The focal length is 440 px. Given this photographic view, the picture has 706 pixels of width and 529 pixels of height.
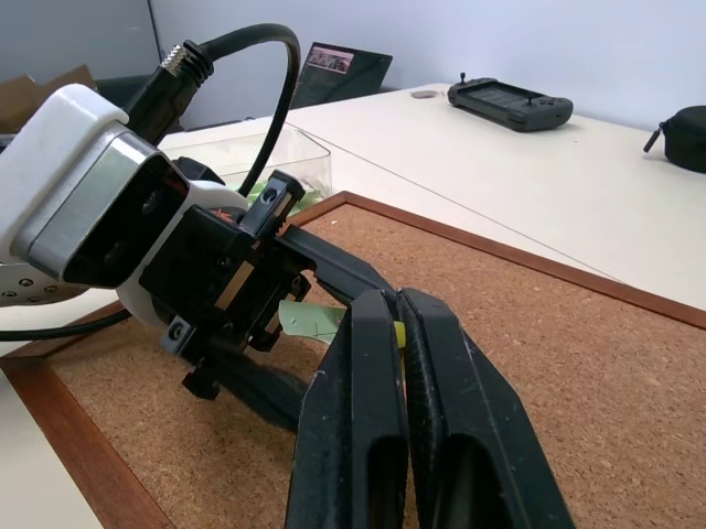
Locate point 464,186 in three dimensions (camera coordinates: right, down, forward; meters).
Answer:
(0.121, -0.079, 0.444)

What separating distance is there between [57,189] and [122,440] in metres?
0.136

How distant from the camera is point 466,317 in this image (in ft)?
0.863

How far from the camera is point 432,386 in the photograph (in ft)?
0.216

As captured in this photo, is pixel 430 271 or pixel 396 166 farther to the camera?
pixel 396 166

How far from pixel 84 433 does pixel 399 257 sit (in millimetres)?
220

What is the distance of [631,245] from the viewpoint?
1.114ft

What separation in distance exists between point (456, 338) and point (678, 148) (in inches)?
21.68

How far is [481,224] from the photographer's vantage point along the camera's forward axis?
375 millimetres

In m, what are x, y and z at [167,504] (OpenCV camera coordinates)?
(-0.072, 0.097, 0.172)

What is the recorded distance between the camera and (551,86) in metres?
0.694

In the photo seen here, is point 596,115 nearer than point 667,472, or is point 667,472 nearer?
point 667,472

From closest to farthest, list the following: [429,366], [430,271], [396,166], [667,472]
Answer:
[429,366] → [667,472] → [430,271] → [396,166]

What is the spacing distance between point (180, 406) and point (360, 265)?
122 mm

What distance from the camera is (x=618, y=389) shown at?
0.702 ft

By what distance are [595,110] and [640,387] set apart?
573mm

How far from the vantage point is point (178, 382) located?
22.5 centimetres

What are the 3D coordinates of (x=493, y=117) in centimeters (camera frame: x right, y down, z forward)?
(21.2, -21.1, 62.2)

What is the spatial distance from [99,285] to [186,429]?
0.100 m

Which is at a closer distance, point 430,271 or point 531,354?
point 531,354

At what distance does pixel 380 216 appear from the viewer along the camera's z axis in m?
0.380

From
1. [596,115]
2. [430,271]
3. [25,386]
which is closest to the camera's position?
[25,386]

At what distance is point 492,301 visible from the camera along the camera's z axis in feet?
0.905
